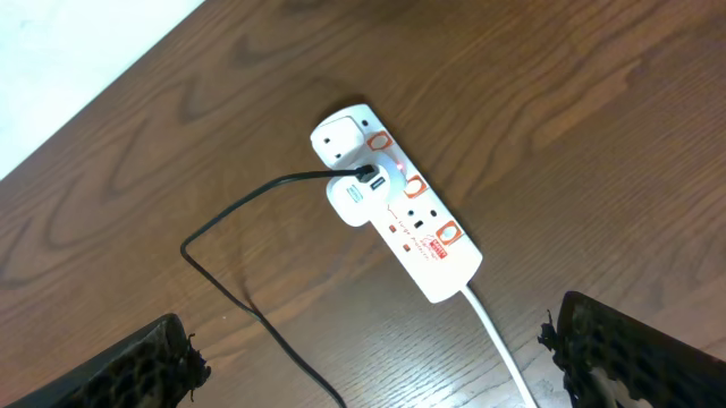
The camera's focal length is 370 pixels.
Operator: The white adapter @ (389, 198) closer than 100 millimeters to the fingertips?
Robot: Nope
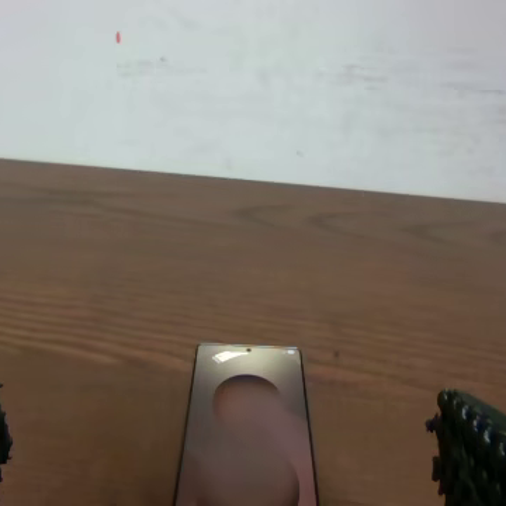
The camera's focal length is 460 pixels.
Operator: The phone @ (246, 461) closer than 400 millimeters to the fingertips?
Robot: Yep
